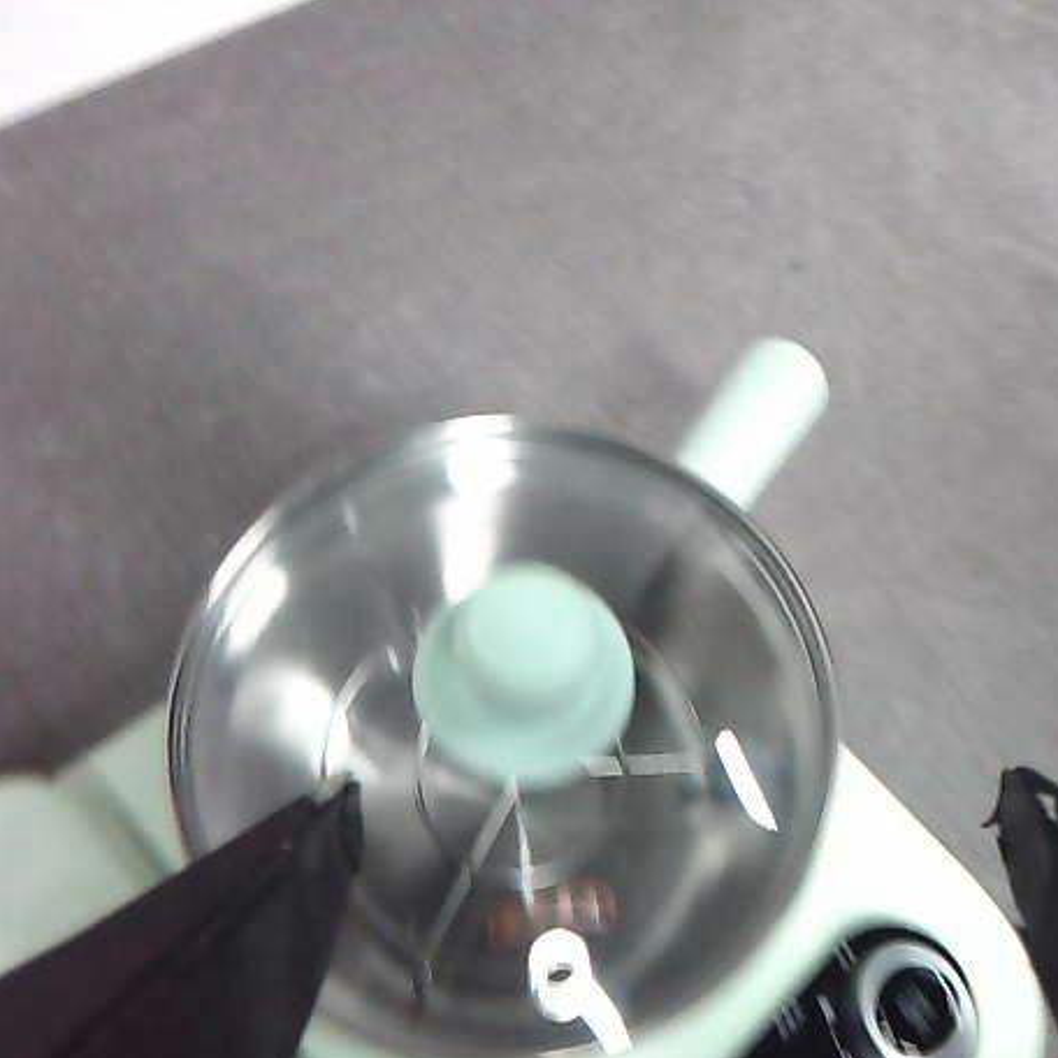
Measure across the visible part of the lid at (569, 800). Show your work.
Physical span ~ 15.8 cm
Edge pixels: (303, 488), (719, 975)
Apparent span = sqrt((719 - 303)**2 + (975 - 488)**2) = 640 px
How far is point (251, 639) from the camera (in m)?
0.259
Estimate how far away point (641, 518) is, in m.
0.295
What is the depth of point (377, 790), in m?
0.255
